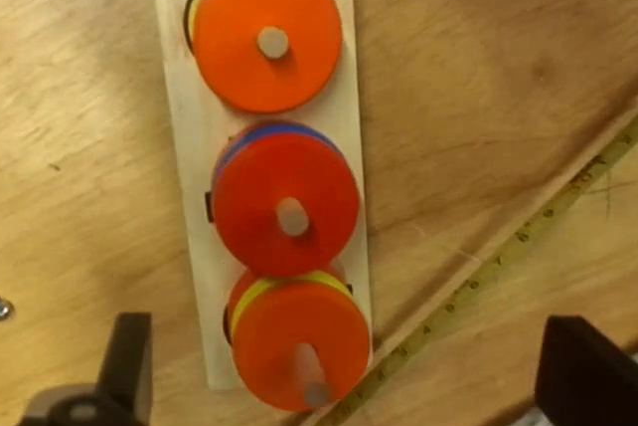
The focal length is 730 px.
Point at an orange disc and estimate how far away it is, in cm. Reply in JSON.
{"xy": [263, 22], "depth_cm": 17.7}
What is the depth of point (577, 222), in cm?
23.6
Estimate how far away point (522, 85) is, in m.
0.225
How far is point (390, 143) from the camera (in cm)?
22.9
